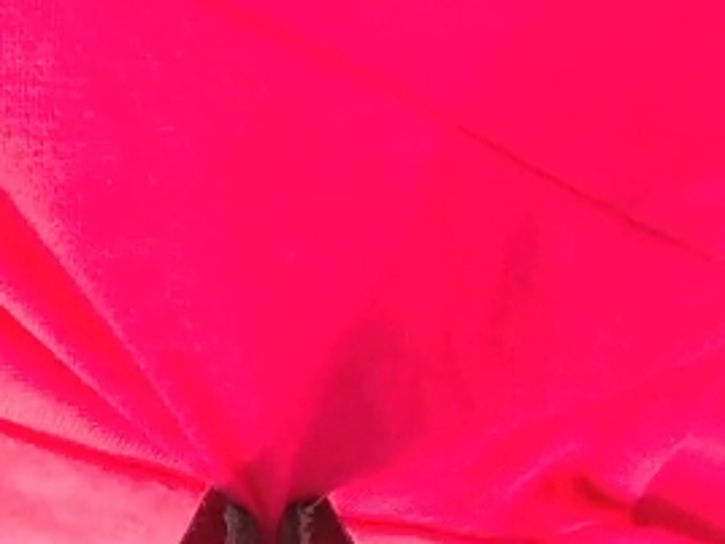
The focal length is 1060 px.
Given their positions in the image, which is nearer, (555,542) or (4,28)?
(4,28)

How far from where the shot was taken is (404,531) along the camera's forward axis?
150mm

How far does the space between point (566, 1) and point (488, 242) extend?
0.03 meters

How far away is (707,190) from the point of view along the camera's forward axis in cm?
12.7

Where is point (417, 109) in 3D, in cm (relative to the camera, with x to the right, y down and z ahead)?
(0.6, -1.9, 13.0)

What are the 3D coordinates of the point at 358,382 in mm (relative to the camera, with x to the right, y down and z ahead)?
(-1, 15, 141)

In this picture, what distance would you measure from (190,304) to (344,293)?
0.068 feet

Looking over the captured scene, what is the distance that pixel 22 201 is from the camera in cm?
13.6

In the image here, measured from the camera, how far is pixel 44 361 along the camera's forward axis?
14.5 cm

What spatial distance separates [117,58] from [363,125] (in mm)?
31

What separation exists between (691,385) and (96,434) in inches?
3.21

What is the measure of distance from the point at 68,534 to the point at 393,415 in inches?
2.36

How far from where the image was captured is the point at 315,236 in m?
0.14

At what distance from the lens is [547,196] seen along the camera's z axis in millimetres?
132

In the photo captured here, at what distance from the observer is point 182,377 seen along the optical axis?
0.465 ft

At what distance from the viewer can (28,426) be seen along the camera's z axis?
0.498ft

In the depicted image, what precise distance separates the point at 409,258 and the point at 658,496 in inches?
1.99

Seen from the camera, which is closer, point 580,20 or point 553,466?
point 580,20

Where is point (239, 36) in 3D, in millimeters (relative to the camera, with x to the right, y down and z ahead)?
(-15, -28, 128)

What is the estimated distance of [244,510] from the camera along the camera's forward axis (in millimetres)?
135
